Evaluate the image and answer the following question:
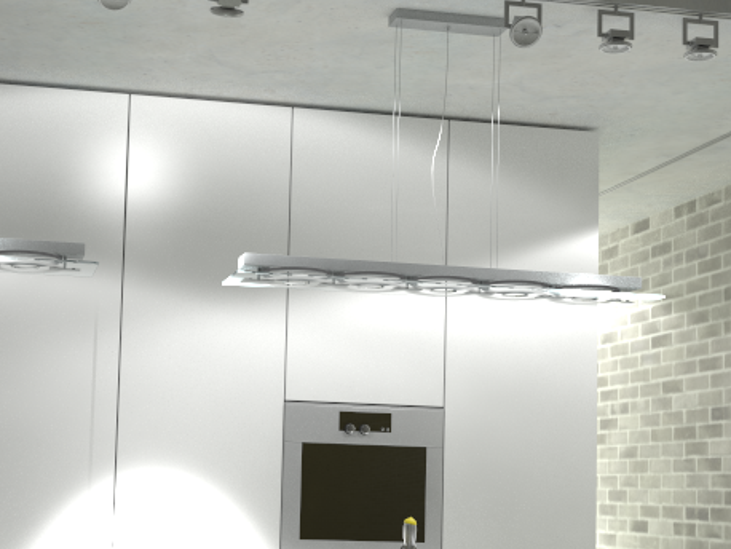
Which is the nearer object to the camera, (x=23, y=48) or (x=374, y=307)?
(x=23, y=48)

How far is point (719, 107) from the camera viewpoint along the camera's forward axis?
20.2 ft

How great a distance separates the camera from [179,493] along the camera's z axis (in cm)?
575

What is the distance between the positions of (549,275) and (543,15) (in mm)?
897

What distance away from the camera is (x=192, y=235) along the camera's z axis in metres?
5.92

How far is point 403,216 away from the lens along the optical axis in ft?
20.3

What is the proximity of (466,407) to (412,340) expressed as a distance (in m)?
0.37

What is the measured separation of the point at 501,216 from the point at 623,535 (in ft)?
9.63

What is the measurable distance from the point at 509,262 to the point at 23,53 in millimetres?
2266

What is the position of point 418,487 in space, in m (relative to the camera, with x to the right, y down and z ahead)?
(0.23, 0.91, 6.02)

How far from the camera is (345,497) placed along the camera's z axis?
5.93 metres

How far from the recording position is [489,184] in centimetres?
631

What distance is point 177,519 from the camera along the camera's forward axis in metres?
5.73

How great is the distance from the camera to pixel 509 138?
6363mm

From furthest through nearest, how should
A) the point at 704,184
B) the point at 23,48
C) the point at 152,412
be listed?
the point at 704,184 → the point at 152,412 → the point at 23,48

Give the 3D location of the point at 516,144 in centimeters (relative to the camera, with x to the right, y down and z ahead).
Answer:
(66, -57, 637)

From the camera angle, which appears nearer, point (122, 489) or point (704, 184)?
point (122, 489)

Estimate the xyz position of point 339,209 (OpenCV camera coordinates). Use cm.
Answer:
(-12, -28, 611)

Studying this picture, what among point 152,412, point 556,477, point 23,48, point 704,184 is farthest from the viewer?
point 704,184

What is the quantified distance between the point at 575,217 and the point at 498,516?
136 centimetres

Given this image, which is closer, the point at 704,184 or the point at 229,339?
the point at 229,339

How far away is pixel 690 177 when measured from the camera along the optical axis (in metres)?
7.45

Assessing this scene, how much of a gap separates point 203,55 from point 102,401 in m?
1.45
